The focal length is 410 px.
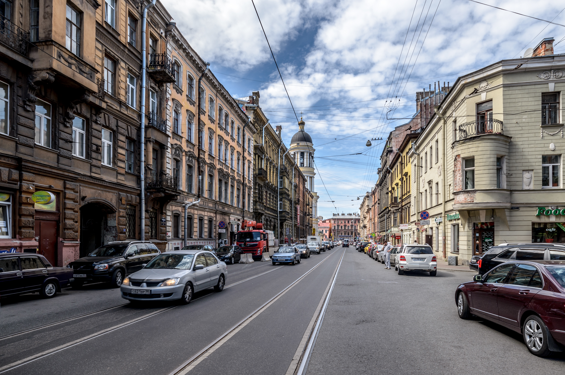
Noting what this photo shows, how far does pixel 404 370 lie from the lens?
17.8 feet

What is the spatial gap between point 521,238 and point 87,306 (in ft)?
74.9

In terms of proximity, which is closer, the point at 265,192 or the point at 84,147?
the point at 84,147

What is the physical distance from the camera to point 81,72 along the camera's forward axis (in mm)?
17781

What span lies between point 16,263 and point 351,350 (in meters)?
9.83

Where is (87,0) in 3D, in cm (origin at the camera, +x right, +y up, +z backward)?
(-911, 870, -1891)

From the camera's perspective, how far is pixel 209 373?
525 centimetres

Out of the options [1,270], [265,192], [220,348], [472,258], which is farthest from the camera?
[265,192]

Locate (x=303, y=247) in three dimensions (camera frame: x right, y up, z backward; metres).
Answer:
(2.22, -6.19, -42.19)

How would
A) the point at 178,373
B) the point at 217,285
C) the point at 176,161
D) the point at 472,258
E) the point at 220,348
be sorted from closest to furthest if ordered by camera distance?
the point at 178,373 < the point at 220,348 < the point at 217,285 < the point at 472,258 < the point at 176,161

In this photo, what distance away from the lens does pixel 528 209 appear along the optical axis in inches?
925

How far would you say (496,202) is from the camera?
2330 centimetres

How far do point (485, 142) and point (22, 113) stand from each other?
23.3 meters

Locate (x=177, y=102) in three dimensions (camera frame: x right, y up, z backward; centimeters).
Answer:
(-763, 615, -2944)

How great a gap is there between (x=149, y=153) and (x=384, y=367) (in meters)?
22.1

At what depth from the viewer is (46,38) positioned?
16.0 m

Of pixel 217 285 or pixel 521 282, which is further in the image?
pixel 217 285

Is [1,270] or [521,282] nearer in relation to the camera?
[521,282]

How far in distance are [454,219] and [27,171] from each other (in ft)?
81.0

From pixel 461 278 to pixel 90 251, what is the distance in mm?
18434

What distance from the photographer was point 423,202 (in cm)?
3944

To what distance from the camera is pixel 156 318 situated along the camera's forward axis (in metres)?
8.74

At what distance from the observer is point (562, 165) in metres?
23.3
